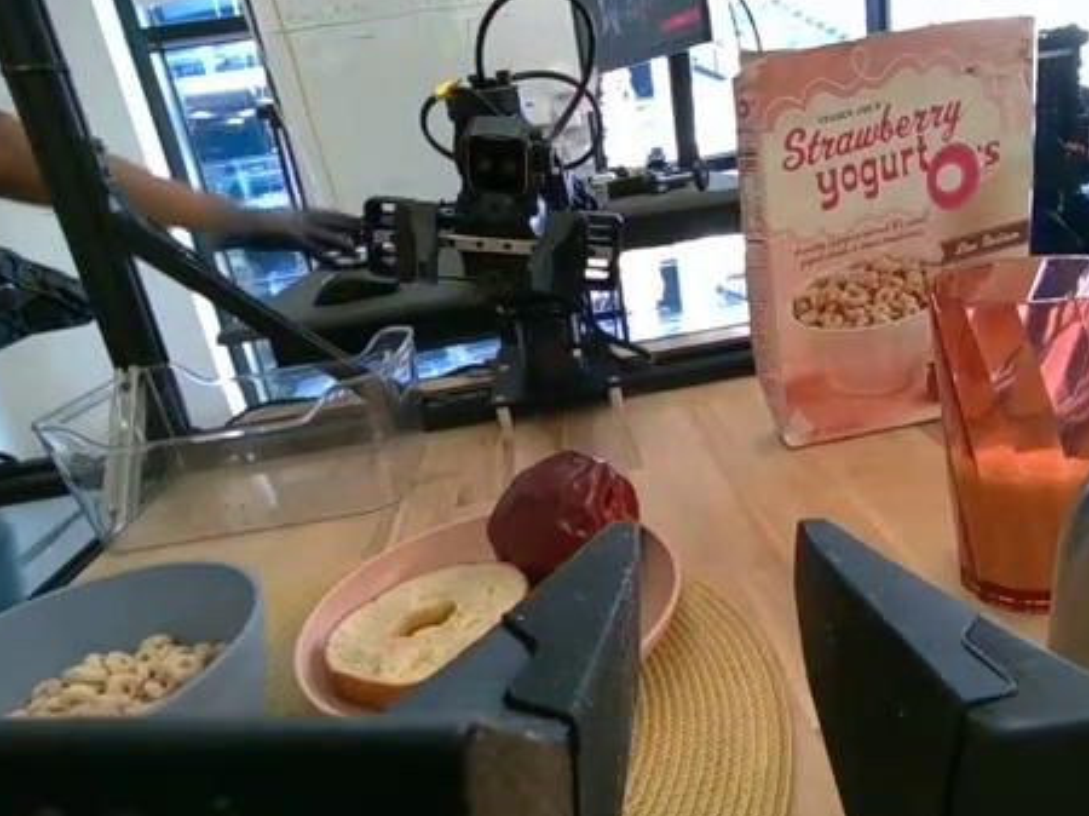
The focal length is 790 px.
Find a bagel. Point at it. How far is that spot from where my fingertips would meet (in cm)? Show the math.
Where the fingertips would meet: at (723, 552), depth ≈ 10.9 cm
Bagel: at (402, 635), depth ≈ 40.1 cm
Forward = object depth - fingertip depth = 40.1 - 10.9 = 29.2 cm
Right of the fingertips ≈ -13.5 cm
Down from the fingertips ≈ 9.2 cm
Total distance = sqrt(forward^2 + right^2 + down^2) = sqrt(29.2^2 + (-13.5)^2 + 9.2^2) = 33.5 cm
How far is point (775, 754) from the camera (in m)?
0.32
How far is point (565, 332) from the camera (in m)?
0.75
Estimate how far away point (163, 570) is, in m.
0.40
